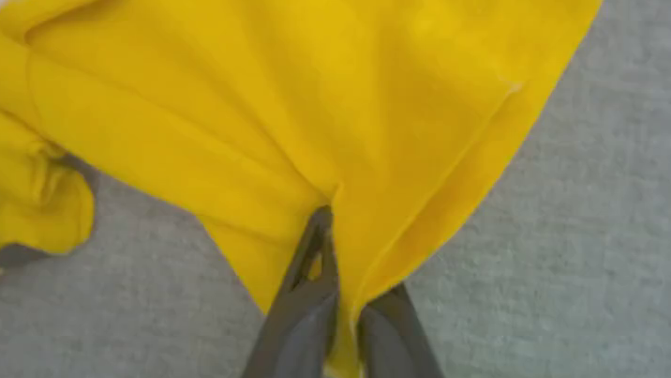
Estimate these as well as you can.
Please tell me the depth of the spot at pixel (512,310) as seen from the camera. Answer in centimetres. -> 9.8 centimetres.
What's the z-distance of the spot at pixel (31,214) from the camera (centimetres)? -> 10.2 centimetres.
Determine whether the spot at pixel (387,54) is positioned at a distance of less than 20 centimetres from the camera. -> Yep.
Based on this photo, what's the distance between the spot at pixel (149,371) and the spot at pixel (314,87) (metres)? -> 0.072 metres.
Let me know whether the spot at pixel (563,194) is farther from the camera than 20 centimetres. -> Nope.
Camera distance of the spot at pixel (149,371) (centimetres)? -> 10.0 centimetres.
